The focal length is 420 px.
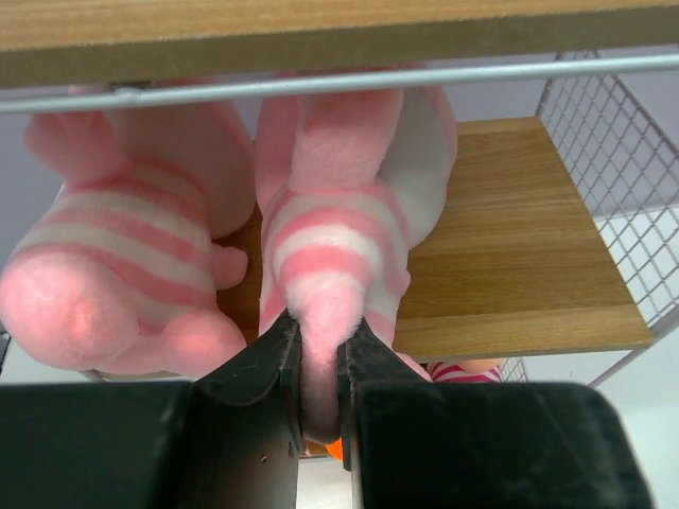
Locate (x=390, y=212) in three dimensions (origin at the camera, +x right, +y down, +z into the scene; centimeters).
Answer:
(1.7, -1.7, 14.5)

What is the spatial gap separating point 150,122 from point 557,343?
21.9 cm

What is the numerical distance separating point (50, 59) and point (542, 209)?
0.257 metres

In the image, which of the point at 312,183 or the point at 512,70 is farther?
the point at 312,183

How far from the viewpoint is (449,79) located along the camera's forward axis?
91 mm

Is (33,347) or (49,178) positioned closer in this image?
(33,347)

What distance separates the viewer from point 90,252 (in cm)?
14.9

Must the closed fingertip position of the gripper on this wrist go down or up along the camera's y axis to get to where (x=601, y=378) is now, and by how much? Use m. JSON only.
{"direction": "down", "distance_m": 0.058}

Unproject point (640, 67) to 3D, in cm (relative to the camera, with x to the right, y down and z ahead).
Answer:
(6.5, -4.2, 9.0)

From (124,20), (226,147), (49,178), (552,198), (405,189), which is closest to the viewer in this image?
(124,20)

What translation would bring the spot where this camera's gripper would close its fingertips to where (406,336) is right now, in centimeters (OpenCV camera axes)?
(4.0, 2.4, 6.8)

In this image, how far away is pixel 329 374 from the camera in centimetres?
9.8

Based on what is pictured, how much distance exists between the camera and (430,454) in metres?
0.031

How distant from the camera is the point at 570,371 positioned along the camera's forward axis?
45.0 cm

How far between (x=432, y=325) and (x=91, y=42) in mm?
186

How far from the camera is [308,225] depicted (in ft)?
0.431

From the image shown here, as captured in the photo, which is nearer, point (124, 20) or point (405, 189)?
point (124, 20)

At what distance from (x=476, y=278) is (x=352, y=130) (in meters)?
0.138

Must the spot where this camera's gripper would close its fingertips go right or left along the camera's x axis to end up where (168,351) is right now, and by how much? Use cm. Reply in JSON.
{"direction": "left", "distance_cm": 7.0}

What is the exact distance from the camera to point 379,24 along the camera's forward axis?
0.272 feet

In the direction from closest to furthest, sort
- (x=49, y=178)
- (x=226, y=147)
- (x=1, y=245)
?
1. (x=226, y=147)
2. (x=49, y=178)
3. (x=1, y=245)

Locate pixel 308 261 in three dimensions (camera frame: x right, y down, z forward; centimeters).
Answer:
(-1.0, 0.0, 12.3)

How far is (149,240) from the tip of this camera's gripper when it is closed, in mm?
79

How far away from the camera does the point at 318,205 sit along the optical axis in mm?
136

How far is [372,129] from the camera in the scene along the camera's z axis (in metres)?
0.130

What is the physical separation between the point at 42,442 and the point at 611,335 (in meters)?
0.240

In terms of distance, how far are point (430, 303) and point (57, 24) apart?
192mm
